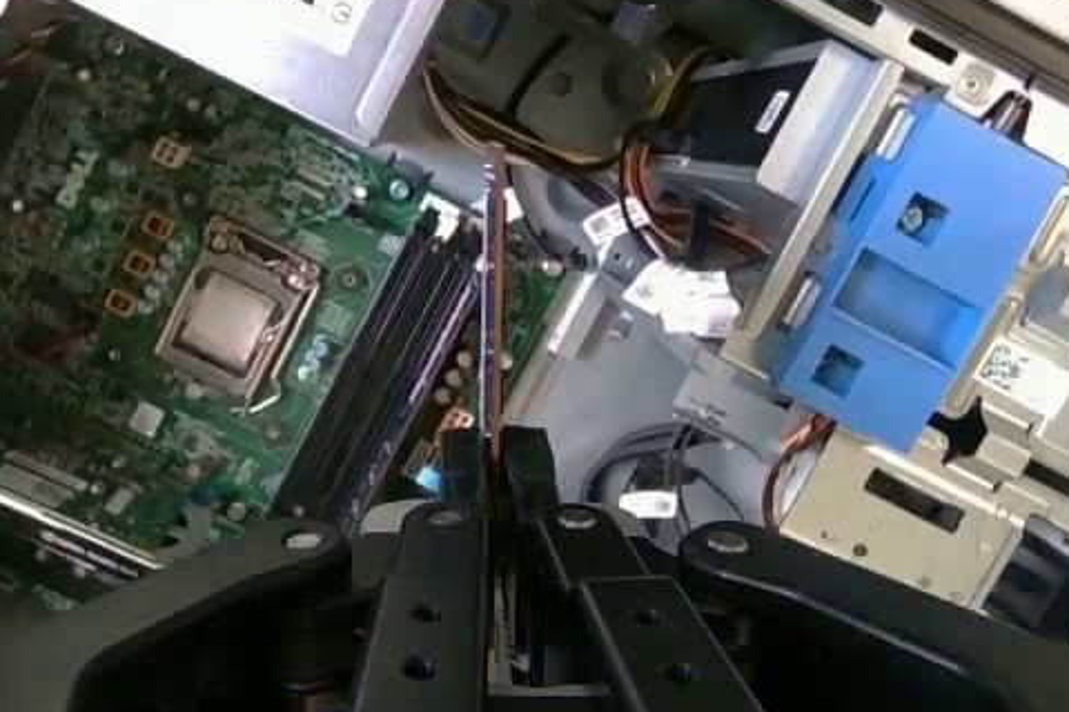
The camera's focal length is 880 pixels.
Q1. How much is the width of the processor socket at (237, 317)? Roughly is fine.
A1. 2 in.

